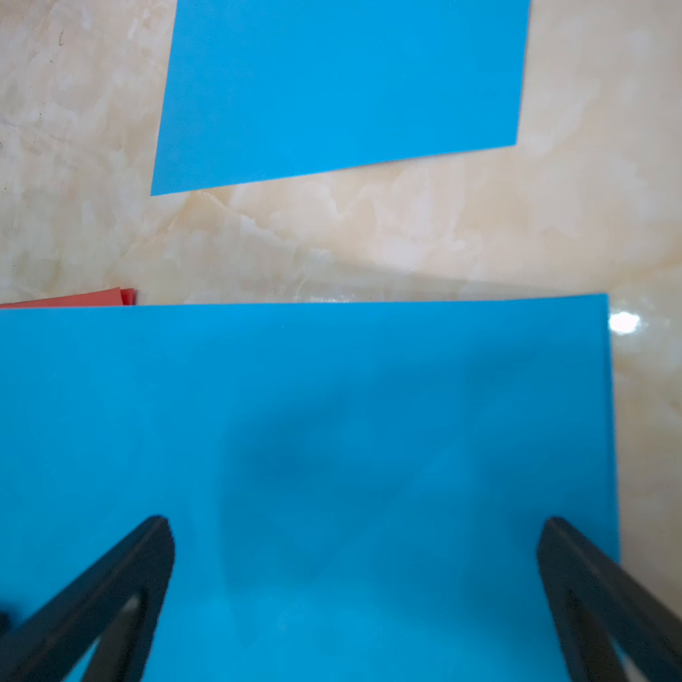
Along the hand's own axes, what displacement gets it to the blue paper at [308, 86]?
Left 2.1 cm, up 10.2 cm, forward 12.0 cm
